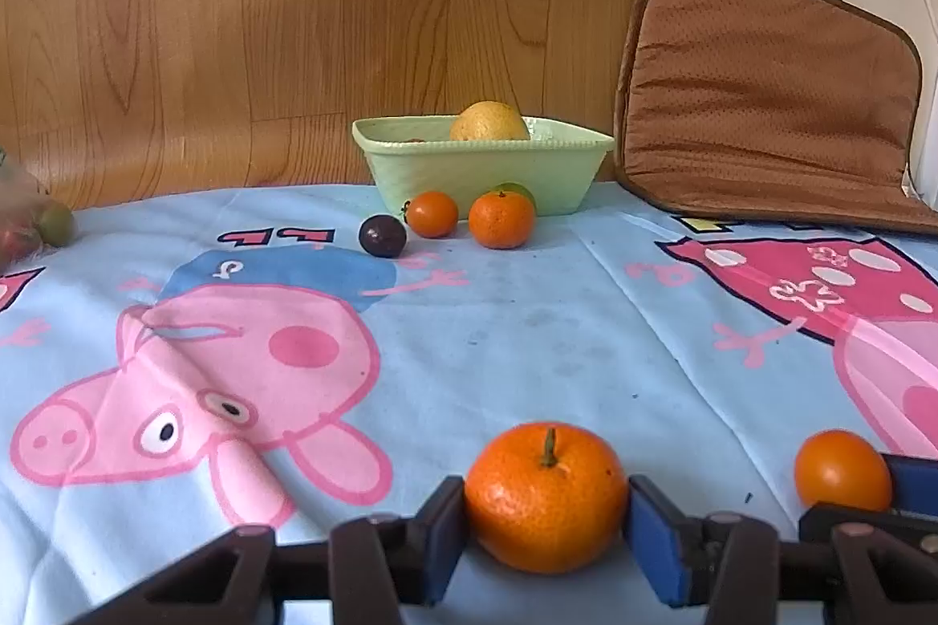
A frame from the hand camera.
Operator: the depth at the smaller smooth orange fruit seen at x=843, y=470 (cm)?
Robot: 15.8
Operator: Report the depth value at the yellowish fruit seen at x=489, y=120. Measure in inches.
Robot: 16.5
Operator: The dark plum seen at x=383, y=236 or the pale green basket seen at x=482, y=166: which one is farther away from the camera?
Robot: pale green basket
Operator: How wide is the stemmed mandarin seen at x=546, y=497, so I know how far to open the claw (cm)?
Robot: 3.8
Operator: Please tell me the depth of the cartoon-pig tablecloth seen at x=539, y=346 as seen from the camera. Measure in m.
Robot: 0.242
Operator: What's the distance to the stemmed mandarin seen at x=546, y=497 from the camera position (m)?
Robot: 0.133
